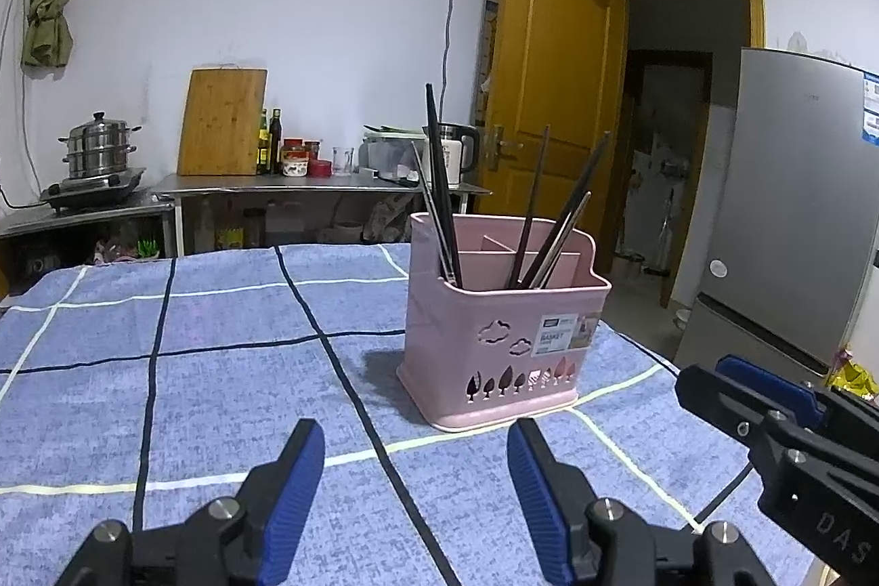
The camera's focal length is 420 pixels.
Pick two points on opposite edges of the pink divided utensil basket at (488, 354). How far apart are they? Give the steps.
True size ≈ 15.3 cm
Edge pixels: (406, 317), (593, 334)
Size in the image = √((593 − 406)² + (334 − 317)²) = 188 px
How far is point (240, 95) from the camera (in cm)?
133.8
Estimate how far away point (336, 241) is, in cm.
167.5
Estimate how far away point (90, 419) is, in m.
0.242
